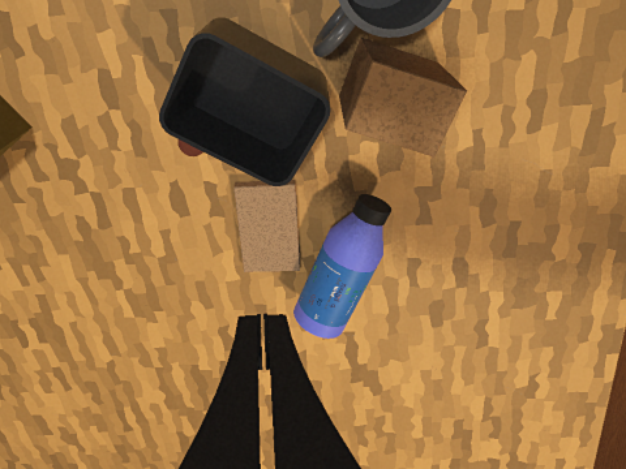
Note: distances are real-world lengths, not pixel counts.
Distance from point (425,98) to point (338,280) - 179 mm
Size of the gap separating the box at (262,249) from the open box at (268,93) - 27 mm
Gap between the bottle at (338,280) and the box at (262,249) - 10 mm
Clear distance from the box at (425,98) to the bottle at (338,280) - 70 mm
